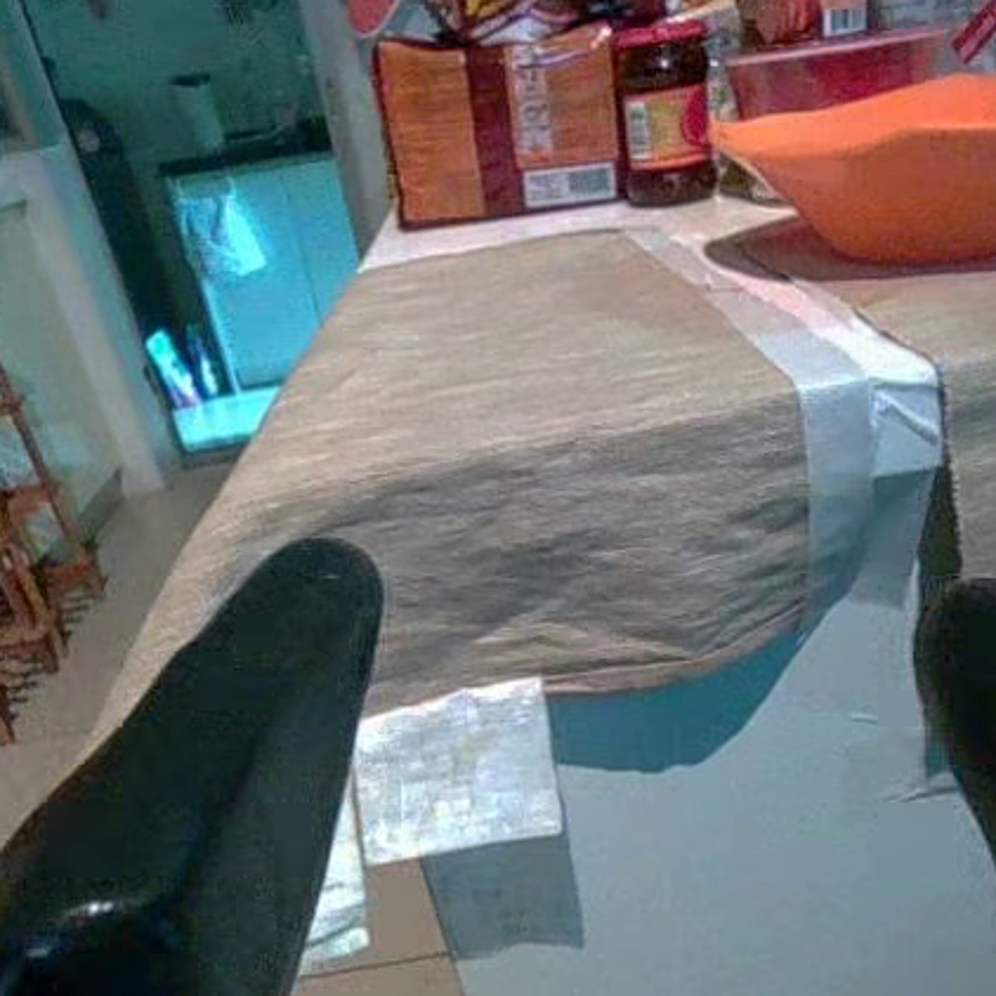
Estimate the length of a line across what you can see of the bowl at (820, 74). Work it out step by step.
True size ≈ 11.2 cm
Edge pixels: (731, 89), (936, 56)
Size in pixels = √((936 − 731)² + (89 − 56)²) = 208 px
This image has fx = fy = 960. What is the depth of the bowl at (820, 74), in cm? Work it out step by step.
Distance = focal length × true size / size in pixels = 960 × 11.2 / 208 = 51.7 cm
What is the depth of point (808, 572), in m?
0.325
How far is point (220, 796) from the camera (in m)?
0.063
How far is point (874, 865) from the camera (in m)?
0.420
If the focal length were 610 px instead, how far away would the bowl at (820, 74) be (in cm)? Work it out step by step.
Distance = focal length × true size / size in pixels = 610 × 11.2 / 208 = 32.8 cm
